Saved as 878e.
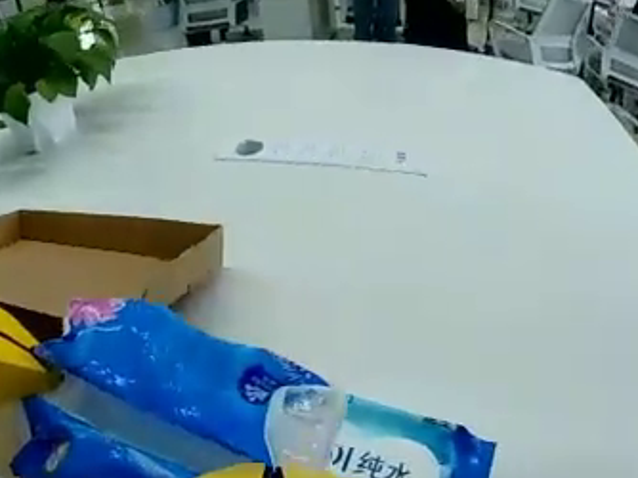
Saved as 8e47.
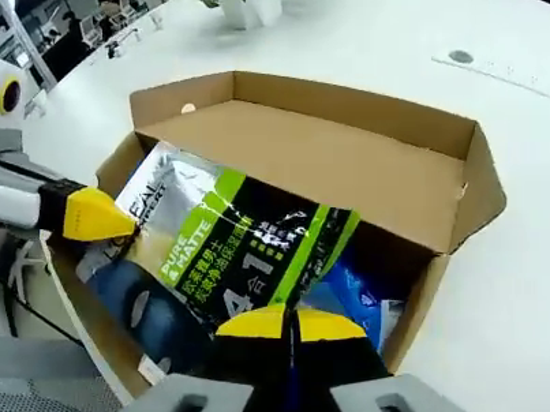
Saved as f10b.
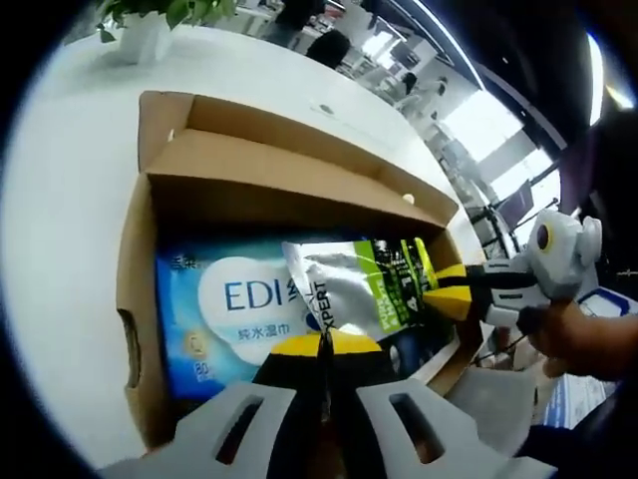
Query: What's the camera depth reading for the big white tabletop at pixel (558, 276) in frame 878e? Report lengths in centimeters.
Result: 36.4
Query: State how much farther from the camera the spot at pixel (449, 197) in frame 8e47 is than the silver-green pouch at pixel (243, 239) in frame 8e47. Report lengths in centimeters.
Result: 2.2
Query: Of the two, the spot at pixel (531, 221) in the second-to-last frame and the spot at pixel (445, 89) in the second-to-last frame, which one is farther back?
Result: spot at pixel (445, 89) in the second-to-last frame
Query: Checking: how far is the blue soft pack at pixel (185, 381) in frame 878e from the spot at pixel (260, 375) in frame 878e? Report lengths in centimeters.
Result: 2.6
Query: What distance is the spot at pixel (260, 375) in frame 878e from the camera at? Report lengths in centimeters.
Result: 13.1
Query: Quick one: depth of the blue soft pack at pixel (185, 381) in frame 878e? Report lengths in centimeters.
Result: 12.4
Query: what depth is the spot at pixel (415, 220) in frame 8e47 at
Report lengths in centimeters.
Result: 14.5
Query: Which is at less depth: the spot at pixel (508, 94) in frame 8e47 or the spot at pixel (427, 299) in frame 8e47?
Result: spot at pixel (427, 299) in frame 8e47
